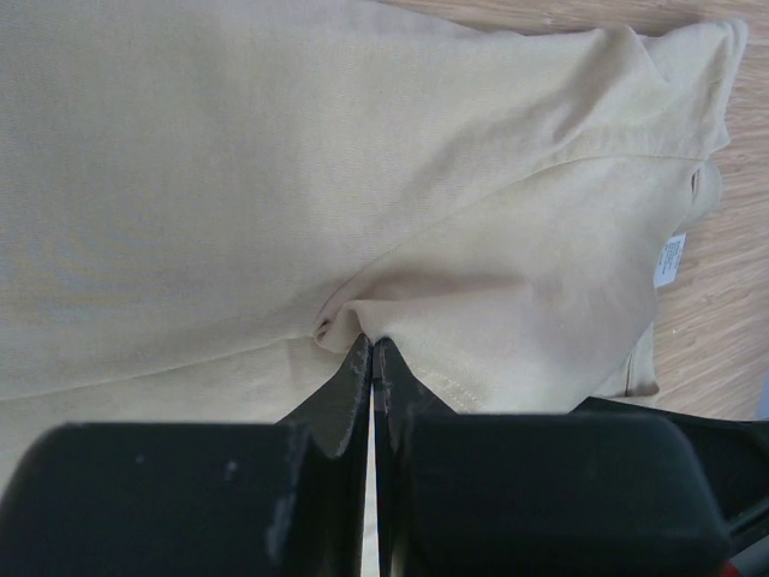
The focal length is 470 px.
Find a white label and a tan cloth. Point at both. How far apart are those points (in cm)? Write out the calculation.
White label: pixel (671, 255), depth: about 27.6 cm
Tan cloth: pixel (238, 180), depth: about 14.6 cm
Gap across the image: about 21.4 cm
Depth gap = 27.6 - 14.6 = 13.0 cm
Straight-line distance = sqrt(gap across the image^2 + depth gap^2) = sqrt(21.4^2 + 13.0^2) = 25.0 cm
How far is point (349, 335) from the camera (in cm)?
17.1
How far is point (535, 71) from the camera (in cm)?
18.3
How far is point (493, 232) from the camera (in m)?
0.201
